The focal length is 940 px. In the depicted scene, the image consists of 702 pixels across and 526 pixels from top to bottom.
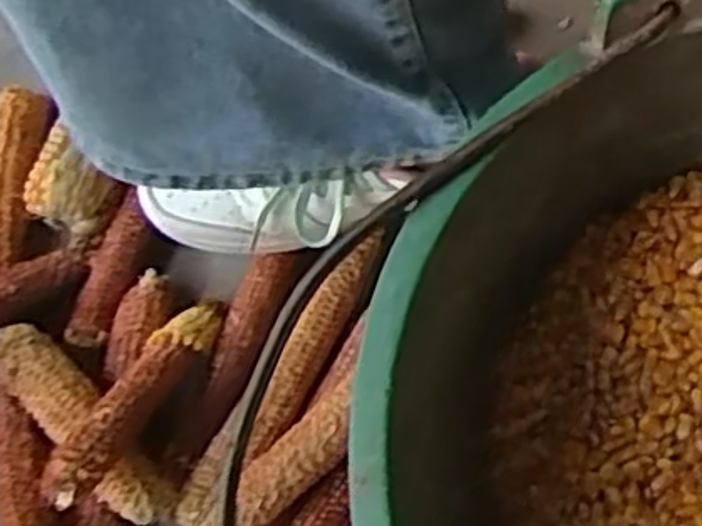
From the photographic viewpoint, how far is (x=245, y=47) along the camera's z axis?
0.404 m

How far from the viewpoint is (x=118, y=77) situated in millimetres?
412

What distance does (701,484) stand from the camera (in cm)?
43.5

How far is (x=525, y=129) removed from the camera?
34.2cm

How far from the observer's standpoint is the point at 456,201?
13.43 inches

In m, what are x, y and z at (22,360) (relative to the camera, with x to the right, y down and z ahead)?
(-0.164, 0.049, 0.589)

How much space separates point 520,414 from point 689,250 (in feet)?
0.376

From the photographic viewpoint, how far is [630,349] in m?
0.447

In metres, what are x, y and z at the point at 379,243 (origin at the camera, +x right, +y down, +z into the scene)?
(0.022, -0.012, 0.592)

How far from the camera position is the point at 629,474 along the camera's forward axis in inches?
17.11

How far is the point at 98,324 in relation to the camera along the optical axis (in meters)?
0.620

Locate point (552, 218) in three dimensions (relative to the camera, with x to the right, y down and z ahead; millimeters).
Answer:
(94, -20, 434)

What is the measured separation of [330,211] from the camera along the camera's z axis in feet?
1.715
